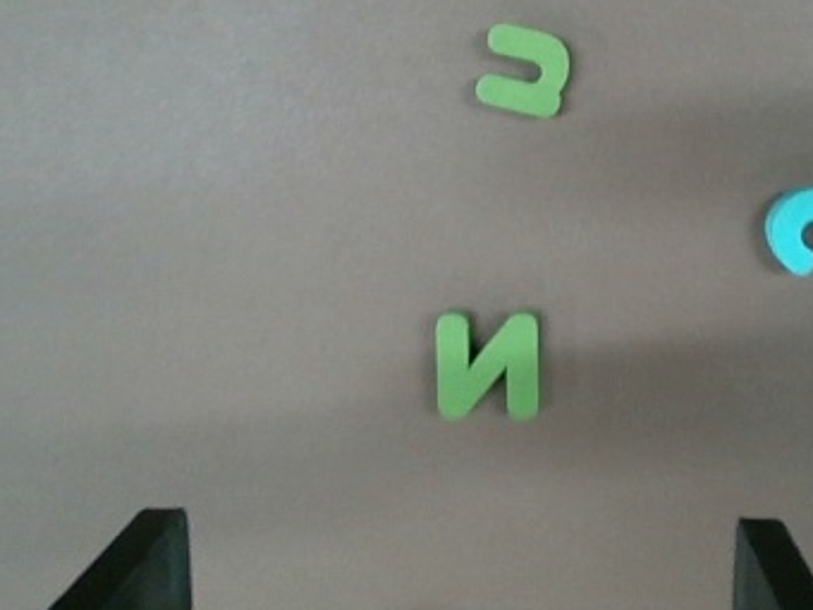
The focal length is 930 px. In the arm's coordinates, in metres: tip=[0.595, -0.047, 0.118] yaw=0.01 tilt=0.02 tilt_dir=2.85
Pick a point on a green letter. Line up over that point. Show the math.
Green letter: pixel (510, 357)
Going straight down, the gripper lands at: (496, 388)
Offset right in the image ≈ 0.004 m
Offset up in the image ≈ 0.010 m
Image right, in the arm's axes = (cos(yaw), sin(yaw)) = (cos(0.01), sin(0.01)) = (1.000, 0.010)
Image up, in the arm's axes = (-sin(yaw), cos(yaw)) = (-0.010, 1.000)
Move = offset right · image right + offset up · image up = 0.004 · (1.000, 0.010) + 0.010 · (-0.010, 1.000) = (0.004, 0.010) m
New position = tip + move = (0.595, -0.047) + (0.004, 0.010) = (0.599, -0.037) m
Distance to move = √(0.004² + 0.010²) = 0.011 m
Lined up before moving (within 0.02 m)? 0.011 < 0.02, so yes
